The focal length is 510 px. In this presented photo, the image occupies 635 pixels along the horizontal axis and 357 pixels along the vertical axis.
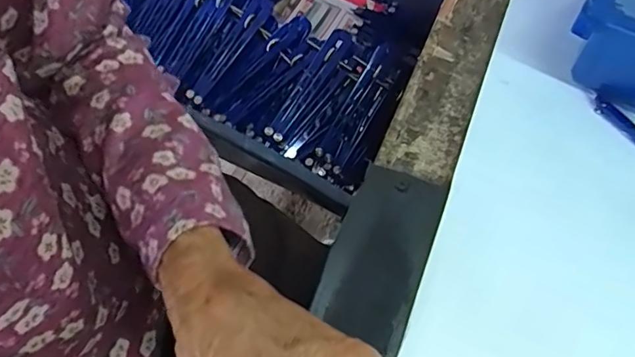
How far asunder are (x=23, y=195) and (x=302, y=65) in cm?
31.2

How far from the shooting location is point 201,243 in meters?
0.218

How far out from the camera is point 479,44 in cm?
37.0

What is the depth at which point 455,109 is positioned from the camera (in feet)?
1.131

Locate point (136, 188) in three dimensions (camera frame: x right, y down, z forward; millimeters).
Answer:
(-81, 4, 239)

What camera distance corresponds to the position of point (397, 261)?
303 millimetres

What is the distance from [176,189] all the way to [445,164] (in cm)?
17.2

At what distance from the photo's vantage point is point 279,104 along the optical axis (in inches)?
19.27

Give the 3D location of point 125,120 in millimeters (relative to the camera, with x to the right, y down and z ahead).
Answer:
(-93, -29, 258)

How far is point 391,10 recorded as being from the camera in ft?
1.854

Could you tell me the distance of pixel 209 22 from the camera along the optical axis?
508 mm

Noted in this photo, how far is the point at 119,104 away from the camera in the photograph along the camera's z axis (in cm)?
25.8

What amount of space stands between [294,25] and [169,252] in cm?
32.4

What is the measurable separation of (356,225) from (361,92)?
194 mm

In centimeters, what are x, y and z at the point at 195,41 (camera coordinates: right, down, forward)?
(-12.0, -13.6, 51.6)

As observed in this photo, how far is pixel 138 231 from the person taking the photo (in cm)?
24.2

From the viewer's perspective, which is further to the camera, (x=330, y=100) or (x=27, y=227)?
(x=330, y=100)

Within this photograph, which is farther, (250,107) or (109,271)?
(250,107)

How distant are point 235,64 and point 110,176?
0.278 metres

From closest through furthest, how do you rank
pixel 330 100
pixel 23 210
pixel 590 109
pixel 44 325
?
pixel 23 210 < pixel 44 325 < pixel 590 109 < pixel 330 100

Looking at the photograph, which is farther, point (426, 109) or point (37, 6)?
point (426, 109)

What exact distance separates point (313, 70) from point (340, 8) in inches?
7.08

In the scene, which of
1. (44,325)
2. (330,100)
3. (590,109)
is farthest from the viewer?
(330,100)
